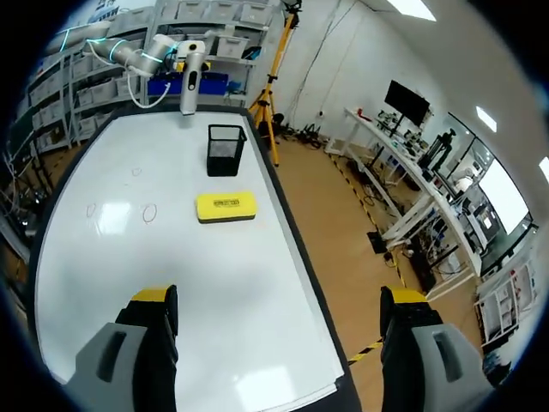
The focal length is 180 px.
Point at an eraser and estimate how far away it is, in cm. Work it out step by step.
Position in the image: (226, 207)
Edge pixels: (195, 209), (255, 205)
Size in the image = sqrt((255 - 195)^2 + (209 - 205)^2) = 60 px
Actual size ≈ 10.9 cm
Distance from the camera = focal length * actual size / size in the image = 180 * 10.9 / 60 = 32.7 cm
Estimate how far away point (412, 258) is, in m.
1.58
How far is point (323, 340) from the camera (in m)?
0.23
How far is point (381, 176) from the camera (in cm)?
267.9
